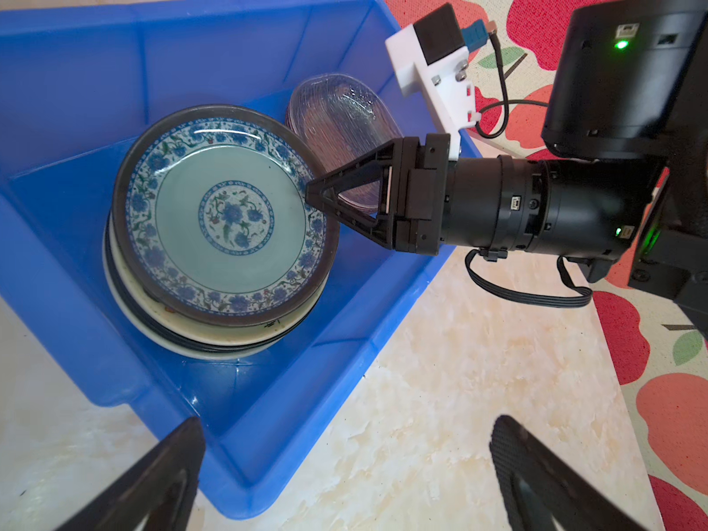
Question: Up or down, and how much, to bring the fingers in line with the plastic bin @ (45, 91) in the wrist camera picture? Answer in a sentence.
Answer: Move 3.6 in up.

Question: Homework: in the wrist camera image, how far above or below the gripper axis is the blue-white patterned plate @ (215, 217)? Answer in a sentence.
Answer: That's 0.7 in up, gripper frame.

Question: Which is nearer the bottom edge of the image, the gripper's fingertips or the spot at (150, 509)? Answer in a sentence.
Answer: The spot at (150, 509) is nearer the bottom of the image than the gripper's fingertips.

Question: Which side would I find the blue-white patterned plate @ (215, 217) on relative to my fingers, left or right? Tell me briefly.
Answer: Should be left.

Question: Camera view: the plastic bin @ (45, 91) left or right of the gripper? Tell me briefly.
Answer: My answer: left.

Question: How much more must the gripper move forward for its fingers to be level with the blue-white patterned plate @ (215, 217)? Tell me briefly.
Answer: Around 5.8 in to go.

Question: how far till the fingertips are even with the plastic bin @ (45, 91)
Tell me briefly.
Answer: 4.8 in or so.

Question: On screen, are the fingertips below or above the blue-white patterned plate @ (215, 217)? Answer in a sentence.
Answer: In the picture, the fingertips are below the blue-white patterned plate @ (215, 217).

